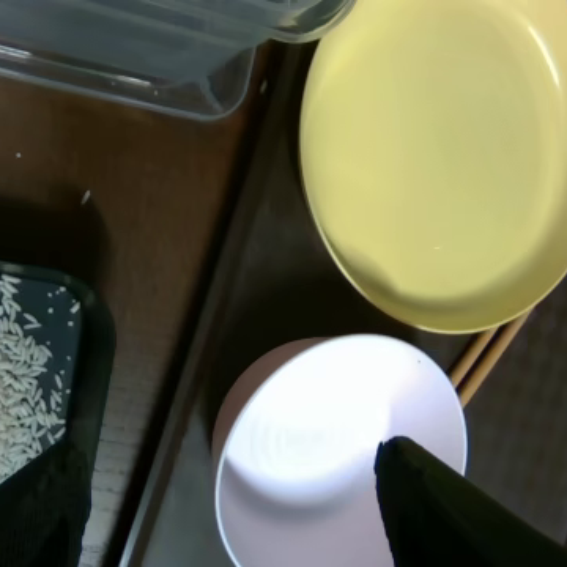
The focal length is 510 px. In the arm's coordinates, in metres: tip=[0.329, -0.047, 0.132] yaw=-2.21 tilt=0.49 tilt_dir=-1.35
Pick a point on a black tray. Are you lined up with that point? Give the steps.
Black tray: at (556, 411)
Spot straight below the gripper: (122, 331)
Gap right in the picture ≈ 0.264 m
Gap up in the picture ≈ -0.063 m
Picture right, in the arm's axes = (cos(yaw), sin(yaw)) = (cos(-2.21), sin(-2.21)) = (-0.597, -0.803)
Picture up, in the arm's axes = (-sin(yaw), cos(yaw)) = (0.803, -0.597)
Move = gap right × picture right + gap up × picture up = 0.264 × (-0.597, -0.803) + (-0.063) × (0.803, -0.597) = (-0.208, -0.174) m
Goal = tip + move = (0.329, -0.047) + (-0.208, -0.174) = (0.121, -0.221) m
Length of the move = √((-0.208)² + (-0.174)²) = 0.271 m
Lined up (within 0.02 m)? 0.271 ≥ 0.02, so no
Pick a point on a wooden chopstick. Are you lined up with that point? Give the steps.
Wooden chopstick: at (493, 340)
Spot straight below the gripper: (122, 331)
Gap right in the picture ≈ 0.210 m
Gap up in the picture ≈ -0.016 m
Picture right, in the arm's axes = (cos(yaw), sin(yaw)) = (cos(-2.21), sin(-2.21)) = (-0.597, -0.803)
Picture up, in the arm's axes = (-sin(yaw), cos(yaw)) = (0.803, -0.597)
Move = gap right × picture right + gap up × picture up = 0.210 × (-0.597, -0.803) + (-0.016) × (0.803, -0.597) = (-0.138, -0.159) m
Goal = tip + move = (0.329, -0.047) + (-0.138, -0.159) = (0.191, -0.206) m
Length of the move = √((-0.138)² + (-0.159)²) = 0.211 m
Lined up (within 0.02 m)? 0.211 ≥ 0.02, so no
